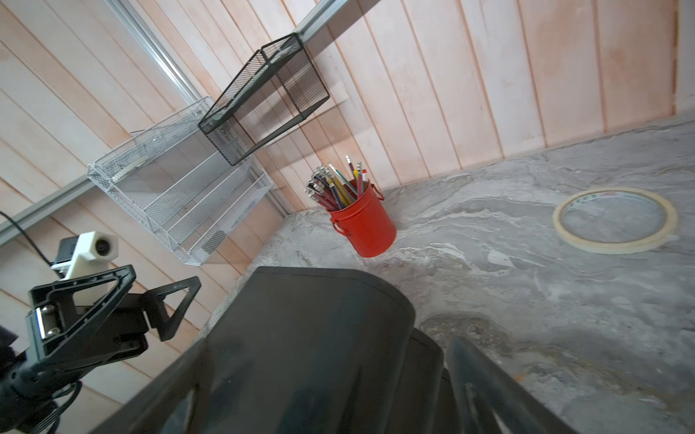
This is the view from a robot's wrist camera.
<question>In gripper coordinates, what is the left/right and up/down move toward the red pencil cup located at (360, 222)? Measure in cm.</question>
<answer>4.5 to the right; 11.9 down</answer>
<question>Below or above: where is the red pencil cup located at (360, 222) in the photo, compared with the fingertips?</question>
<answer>above</answer>
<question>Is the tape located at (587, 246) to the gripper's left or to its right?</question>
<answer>right</answer>
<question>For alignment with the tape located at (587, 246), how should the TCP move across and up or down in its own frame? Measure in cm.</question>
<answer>28.0 to the right; 6.2 down</answer>
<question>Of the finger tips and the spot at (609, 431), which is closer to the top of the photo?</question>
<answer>the finger tips</answer>
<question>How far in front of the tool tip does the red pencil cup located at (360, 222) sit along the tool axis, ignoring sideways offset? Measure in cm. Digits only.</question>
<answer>32.2</answer>
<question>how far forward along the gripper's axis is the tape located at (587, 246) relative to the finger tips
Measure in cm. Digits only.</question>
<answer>16.5</answer>
